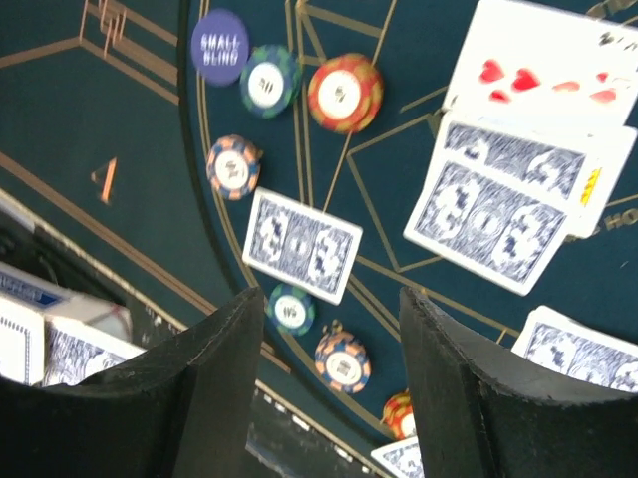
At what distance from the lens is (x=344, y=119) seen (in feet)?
0.866

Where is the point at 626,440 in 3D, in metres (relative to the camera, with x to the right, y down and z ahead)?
(0.029, 0.019, 0.040)

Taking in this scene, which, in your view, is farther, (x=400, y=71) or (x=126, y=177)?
(x=126, y=177)

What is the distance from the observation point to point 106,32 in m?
0.349

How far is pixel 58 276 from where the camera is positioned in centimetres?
44.3

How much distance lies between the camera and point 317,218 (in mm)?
316

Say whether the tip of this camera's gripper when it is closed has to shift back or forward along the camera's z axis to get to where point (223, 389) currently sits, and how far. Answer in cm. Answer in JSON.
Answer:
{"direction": "back", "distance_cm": 5.3}

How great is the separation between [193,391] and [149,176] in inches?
13.09

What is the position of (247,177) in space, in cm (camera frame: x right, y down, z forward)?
(-5.0, -4.3, 30.7)

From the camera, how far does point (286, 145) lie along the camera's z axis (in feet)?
1.017

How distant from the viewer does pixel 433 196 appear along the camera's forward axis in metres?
0.278

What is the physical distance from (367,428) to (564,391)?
0.324 metres

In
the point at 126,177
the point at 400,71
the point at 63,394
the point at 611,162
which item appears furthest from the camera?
the point at 126,177

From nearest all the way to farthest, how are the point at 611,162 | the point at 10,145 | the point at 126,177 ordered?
the point at 611,162, the point at 126,177, the point at 10,145

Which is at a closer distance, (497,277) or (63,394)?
(63,394)

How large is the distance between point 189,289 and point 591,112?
1.089 feet

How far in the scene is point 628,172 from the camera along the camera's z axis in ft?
0.757

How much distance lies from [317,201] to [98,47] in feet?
0.737

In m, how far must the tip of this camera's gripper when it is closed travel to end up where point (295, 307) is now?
0.190

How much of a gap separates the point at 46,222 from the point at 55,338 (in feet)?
1.140

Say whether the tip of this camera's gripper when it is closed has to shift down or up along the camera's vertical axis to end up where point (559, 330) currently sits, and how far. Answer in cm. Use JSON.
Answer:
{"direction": "down", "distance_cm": 3.0}

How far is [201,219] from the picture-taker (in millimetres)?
362

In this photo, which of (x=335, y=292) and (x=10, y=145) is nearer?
(x=335, y=292)

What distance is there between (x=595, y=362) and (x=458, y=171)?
0.481 feet

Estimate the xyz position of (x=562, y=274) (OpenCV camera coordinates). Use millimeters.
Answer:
(150, 22, 260)

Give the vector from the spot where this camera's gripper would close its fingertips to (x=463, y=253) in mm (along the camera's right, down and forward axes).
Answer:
(91, -19, 133)

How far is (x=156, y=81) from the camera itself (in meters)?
0.343
